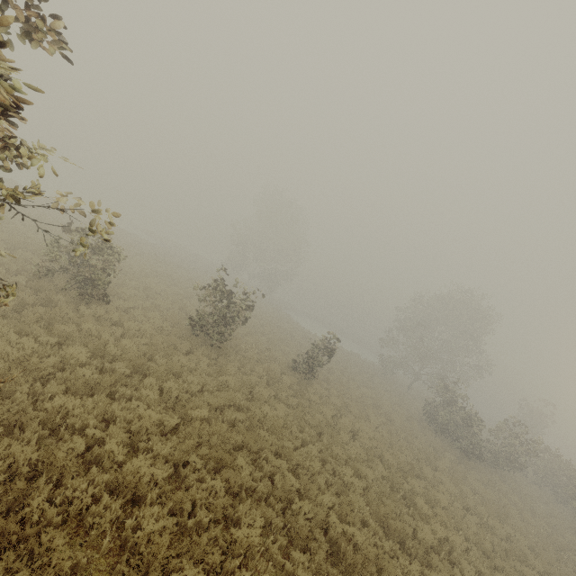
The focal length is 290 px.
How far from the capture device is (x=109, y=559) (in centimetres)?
454

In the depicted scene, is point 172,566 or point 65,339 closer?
point 172,566

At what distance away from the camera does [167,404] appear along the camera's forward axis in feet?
28.3

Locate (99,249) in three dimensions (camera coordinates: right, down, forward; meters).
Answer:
(-8.05, -1.63, 12.30)

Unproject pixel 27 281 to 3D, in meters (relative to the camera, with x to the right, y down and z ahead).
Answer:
(-10.06, -0.26, 11.12)

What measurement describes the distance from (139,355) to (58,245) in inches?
221

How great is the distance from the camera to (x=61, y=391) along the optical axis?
6.60 meters

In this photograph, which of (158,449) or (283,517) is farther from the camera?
(283,517)

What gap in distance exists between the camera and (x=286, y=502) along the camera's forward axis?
7.14 m

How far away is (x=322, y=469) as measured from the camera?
9648mm

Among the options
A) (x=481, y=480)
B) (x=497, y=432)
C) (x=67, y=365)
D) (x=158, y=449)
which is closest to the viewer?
(x=158, y=449)

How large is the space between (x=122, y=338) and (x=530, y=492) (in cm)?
2745

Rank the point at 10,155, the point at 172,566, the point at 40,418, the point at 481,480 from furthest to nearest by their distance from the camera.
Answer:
the point at 481,480 → the point at 40,418 → the point at 172,566 → the point at 10,155

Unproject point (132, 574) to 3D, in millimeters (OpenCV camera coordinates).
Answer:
(-2308, 4261, 4281)

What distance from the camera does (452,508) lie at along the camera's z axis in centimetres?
1170

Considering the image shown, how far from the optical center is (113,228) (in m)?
34.5

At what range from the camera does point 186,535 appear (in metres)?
5.52

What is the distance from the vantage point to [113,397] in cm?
794

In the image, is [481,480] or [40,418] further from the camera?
[481,480]

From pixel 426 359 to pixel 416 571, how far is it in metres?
31.6

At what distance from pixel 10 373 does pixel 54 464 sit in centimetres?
265
